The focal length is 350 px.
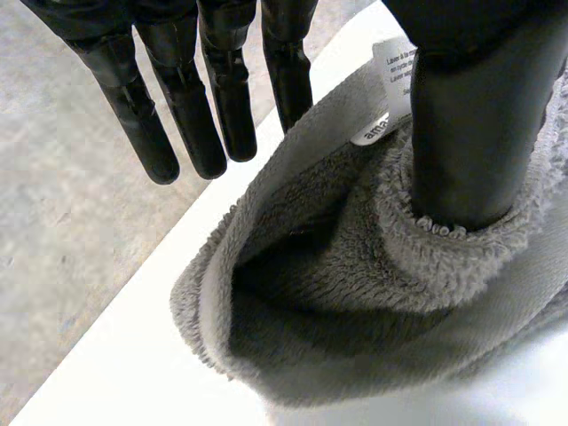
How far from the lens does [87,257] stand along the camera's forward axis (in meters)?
0.56

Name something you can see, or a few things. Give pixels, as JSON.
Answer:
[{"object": "towel", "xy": [337, 294]}]

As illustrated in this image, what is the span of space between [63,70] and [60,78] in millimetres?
14

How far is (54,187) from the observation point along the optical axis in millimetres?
533

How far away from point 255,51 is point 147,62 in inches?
9.31

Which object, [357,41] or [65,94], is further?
[357,41]

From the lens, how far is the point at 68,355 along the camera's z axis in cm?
53.1

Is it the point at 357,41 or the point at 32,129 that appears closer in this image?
the point at 32,129

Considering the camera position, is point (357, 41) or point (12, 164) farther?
point (357, 41)

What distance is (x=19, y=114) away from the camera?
0.51 metres

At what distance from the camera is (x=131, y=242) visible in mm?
596

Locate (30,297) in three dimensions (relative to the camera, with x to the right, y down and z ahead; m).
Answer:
(-0.377, 0.122, 0.512)

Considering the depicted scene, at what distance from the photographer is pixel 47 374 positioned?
52.1 centimetres

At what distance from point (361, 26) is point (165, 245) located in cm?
60.9

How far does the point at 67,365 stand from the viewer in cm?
51.4

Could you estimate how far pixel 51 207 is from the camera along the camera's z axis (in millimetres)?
530

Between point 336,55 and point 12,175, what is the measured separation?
2.019 ft

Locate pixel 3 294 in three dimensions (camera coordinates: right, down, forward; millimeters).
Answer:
(-404, 112, 495)
